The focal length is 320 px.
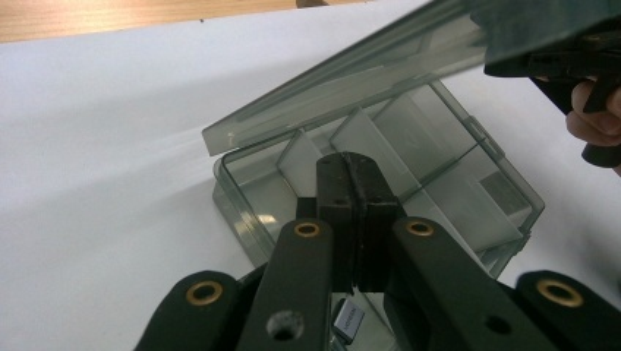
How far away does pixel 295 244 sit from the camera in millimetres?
68

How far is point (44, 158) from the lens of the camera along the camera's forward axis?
6.02 inches

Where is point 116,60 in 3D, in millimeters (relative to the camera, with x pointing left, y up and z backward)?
(118, 70, -193)

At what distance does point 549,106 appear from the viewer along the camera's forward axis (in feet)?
1.340

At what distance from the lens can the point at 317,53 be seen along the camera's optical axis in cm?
27.3

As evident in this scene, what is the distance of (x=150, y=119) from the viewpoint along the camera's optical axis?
18.4cm

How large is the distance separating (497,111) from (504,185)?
0.144 m

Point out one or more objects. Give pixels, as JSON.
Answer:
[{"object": "clear compartment box", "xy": [242, 212]}]

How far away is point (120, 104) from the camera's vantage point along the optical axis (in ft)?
0.595

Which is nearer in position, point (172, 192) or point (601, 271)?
point (172, 192)

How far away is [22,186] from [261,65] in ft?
0.531

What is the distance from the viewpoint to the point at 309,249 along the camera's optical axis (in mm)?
67

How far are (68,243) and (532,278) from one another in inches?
6.74

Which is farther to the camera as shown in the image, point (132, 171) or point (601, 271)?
point (601, 271)

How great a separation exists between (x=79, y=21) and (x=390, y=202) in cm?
25.7

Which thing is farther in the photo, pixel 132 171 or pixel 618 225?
pixel 618 225

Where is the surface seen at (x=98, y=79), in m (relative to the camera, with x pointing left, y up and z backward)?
(0.122, 0.055, -0.183)

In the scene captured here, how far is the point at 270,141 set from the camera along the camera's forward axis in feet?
0.548
